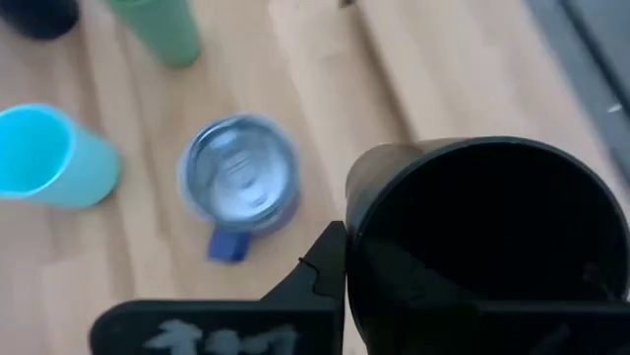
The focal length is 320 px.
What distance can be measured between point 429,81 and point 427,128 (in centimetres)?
5.8

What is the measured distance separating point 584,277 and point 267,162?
21.7 centimetres

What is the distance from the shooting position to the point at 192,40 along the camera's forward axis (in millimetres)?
368

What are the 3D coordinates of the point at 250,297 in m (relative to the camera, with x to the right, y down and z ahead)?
(-0.070, 0.127, 0.340)

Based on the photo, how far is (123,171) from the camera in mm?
367

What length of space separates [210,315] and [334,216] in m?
0.333

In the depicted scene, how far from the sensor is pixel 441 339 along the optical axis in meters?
0.043

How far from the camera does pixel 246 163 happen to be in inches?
10.68

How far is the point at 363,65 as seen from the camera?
0.411 metres

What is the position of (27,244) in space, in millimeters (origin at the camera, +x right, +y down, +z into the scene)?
(-316, 72, 344)

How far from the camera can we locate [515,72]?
36.3 centimetres

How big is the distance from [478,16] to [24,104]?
0.561 meters

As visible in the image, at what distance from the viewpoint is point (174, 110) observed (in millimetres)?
387

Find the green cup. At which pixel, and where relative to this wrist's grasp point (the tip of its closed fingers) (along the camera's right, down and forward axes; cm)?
[157, 30], offset (-17.1, -16.9, 21.0)

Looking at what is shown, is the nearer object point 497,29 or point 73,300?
point 73,300

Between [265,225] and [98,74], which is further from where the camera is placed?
[98,74]

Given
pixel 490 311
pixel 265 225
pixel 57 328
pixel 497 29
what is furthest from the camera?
pixel 497 29

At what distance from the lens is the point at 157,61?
15.81 inches
